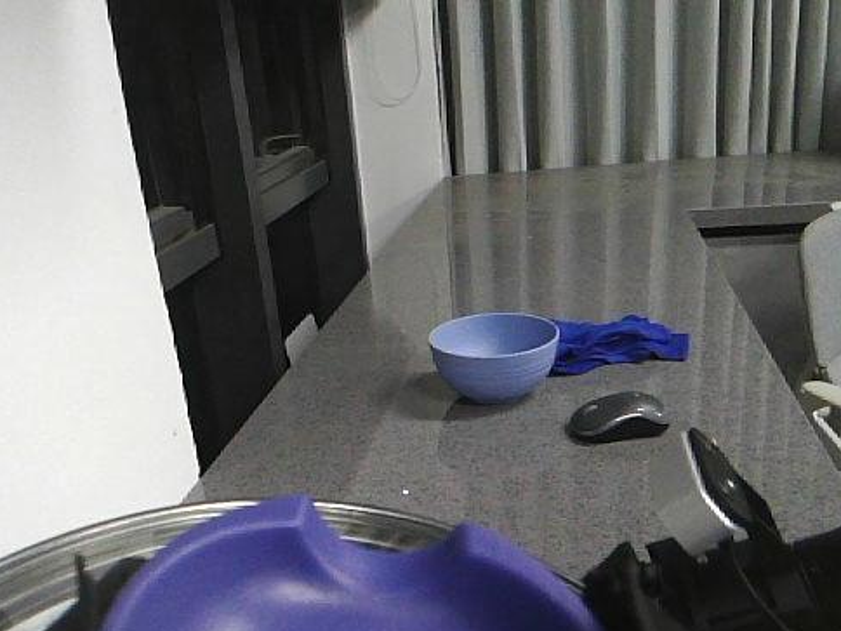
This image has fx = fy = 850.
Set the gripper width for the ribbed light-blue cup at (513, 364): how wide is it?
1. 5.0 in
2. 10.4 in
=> 1
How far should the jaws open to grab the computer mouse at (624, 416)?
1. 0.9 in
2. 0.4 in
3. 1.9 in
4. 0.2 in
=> 3
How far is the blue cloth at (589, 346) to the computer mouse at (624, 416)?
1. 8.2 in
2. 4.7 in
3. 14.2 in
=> 1
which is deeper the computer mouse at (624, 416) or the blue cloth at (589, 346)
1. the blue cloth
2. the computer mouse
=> 1
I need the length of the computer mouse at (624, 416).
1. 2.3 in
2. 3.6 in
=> 2
